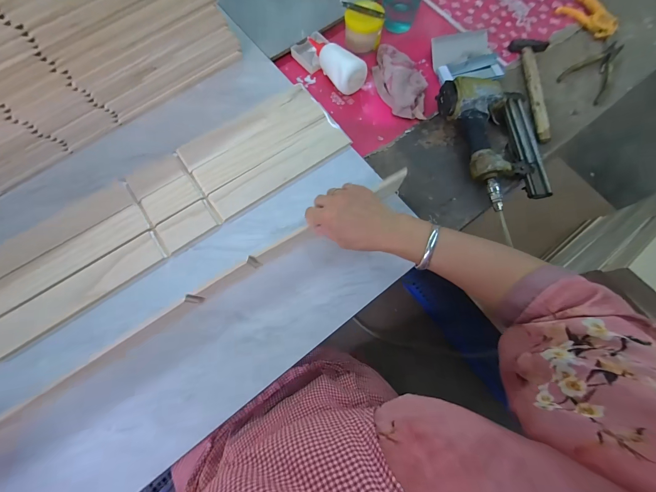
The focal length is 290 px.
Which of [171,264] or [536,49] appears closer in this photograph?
[171,264]

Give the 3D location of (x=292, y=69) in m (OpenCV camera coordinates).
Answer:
(-0.076, -0.377, 0.612)

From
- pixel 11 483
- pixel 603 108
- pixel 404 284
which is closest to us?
pixel 11 483

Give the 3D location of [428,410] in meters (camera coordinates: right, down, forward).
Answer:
(0.090, 0.147, 0.257)

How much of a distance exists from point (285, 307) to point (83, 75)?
0.50 m

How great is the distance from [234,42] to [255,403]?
2.199 feet

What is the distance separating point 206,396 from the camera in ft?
1.38

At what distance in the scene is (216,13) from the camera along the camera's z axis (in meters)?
0.51

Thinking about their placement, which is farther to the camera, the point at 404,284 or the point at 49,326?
the point at 404,284

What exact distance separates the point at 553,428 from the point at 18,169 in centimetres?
77.0

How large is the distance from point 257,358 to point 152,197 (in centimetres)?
33.2

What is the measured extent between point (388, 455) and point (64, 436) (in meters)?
0.45

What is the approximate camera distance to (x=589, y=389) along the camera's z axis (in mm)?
186

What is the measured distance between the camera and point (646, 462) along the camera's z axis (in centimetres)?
14.0

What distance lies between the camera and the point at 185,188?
1.650ft

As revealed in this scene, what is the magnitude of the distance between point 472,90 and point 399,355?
81.0cm

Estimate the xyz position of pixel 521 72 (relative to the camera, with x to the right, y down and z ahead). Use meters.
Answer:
(0.405, -0.362, 0.596)

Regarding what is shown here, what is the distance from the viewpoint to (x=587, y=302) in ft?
0.79

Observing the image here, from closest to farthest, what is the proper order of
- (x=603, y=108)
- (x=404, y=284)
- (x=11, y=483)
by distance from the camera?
(x=11, y=483)
(x=603, y=108)
(x=404, y=284)

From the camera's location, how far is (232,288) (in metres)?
0.45

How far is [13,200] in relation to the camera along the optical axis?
1.601 ft

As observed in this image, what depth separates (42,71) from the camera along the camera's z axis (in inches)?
16.59

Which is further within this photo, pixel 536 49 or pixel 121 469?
pixel 536 49
